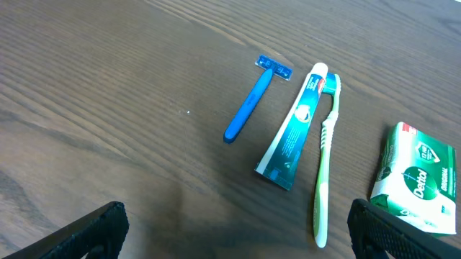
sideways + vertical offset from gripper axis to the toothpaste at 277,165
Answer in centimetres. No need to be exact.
Right by 4 centimetres; down by 4 centimetres
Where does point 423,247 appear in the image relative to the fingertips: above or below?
Below
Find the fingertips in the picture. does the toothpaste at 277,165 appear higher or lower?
Higher
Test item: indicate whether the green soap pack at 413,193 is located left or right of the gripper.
Right
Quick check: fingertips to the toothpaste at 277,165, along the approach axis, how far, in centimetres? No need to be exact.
9 centimetres
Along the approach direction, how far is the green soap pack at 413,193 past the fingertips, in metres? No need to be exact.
0.07 metres
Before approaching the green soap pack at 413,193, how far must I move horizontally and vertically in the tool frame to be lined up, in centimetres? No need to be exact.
Right by 14 centimetres; down by 5 centimetres
